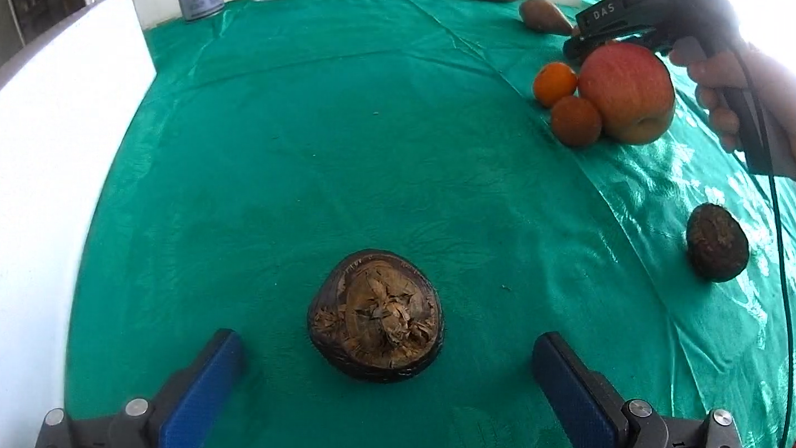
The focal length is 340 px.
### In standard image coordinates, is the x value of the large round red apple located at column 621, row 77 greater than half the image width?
Yes

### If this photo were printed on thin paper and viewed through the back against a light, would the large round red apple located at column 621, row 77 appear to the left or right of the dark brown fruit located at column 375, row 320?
Left

